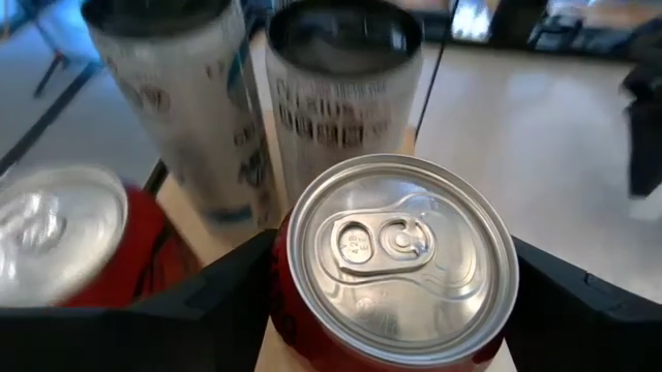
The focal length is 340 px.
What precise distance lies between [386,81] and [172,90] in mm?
81

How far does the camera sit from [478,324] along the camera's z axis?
0.07 meters

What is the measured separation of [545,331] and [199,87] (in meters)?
0.13

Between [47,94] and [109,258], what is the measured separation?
2.06 metres

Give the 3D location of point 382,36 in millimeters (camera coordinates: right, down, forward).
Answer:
(17, -54, 118)

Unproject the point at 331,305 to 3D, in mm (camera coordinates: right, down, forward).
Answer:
(-1, 25, 71)

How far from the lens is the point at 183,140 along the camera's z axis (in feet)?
0.49

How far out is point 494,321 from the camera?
70 mm

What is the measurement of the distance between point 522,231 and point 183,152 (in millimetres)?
288

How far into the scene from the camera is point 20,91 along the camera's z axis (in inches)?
63.81

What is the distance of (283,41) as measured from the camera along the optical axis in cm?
11.7

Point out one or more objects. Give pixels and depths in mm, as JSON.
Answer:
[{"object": "red aluminium can", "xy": [398, 262], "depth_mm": 76}]

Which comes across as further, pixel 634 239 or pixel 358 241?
pixel 634 239

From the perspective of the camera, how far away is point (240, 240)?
231mm

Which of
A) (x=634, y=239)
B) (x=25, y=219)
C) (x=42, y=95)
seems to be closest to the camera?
(x=25, y=219)

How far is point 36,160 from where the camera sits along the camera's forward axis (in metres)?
1.37

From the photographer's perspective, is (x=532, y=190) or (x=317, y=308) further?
(x=532, y=190)

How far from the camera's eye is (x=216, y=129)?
0.490 ft
